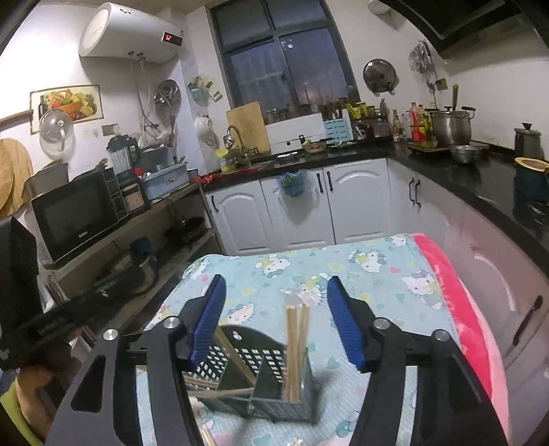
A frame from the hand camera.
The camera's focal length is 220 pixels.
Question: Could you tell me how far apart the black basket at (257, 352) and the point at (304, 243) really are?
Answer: 1.30 m.

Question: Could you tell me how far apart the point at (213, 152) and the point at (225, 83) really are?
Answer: 0.69 m.

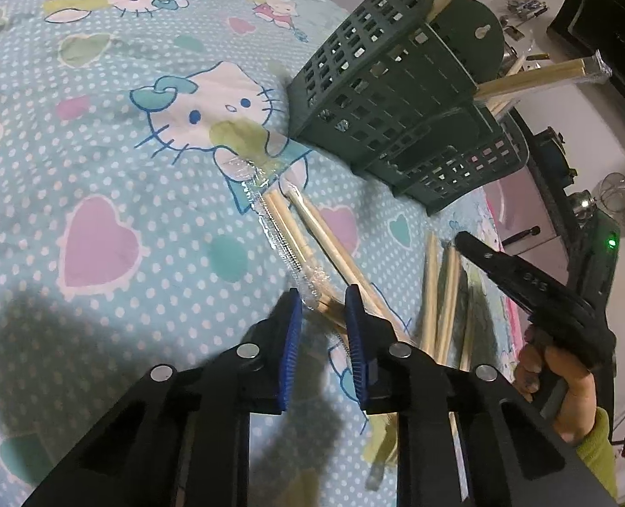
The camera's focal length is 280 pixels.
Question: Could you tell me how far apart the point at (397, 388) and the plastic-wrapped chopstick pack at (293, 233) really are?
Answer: 0.09 m.

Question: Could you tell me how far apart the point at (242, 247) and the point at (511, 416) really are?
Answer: 0.11 m.

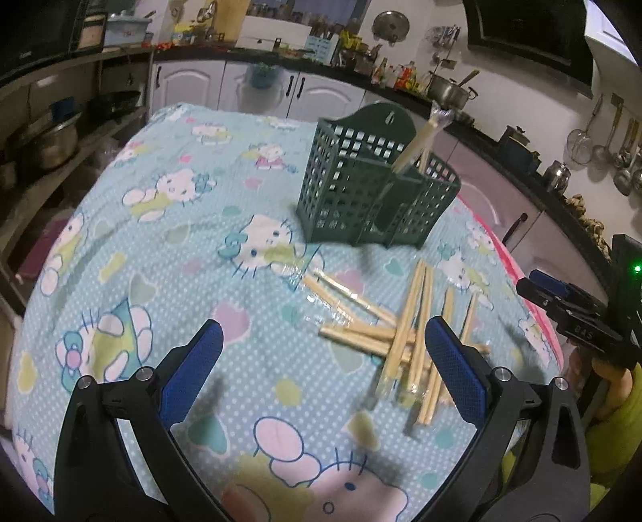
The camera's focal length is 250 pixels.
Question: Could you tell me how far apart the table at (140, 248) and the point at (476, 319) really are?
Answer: 0.38 m.

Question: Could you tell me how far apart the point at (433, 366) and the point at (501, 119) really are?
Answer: 1.43 m.

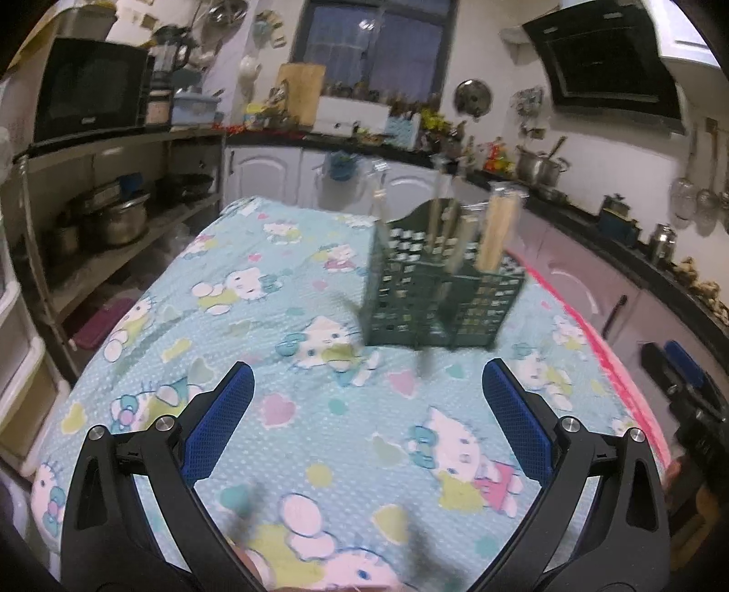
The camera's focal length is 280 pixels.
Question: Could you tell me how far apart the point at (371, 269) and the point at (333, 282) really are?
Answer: 0.11 m.

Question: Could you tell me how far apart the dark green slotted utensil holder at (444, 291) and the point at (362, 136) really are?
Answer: 1.64 m.

